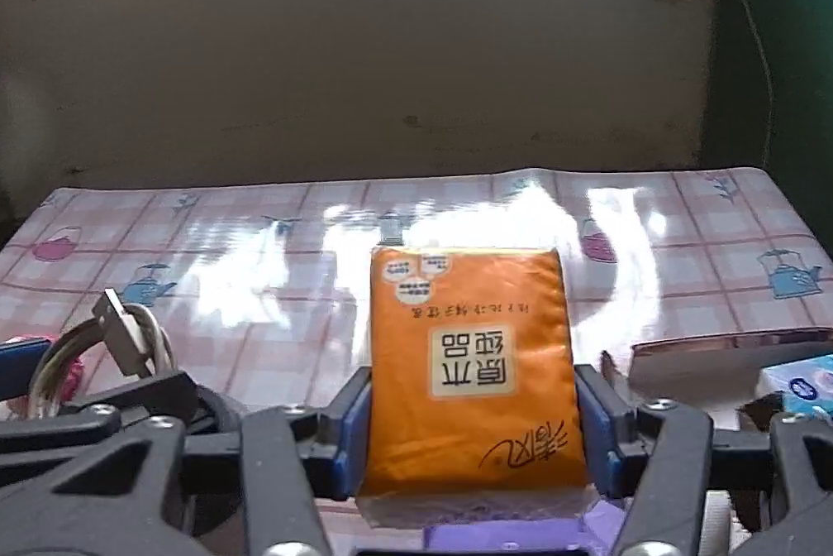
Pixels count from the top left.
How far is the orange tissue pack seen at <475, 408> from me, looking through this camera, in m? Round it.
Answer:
Approx. 0.11 meters
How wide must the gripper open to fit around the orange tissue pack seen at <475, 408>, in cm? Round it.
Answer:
Approx. 4 centimeters
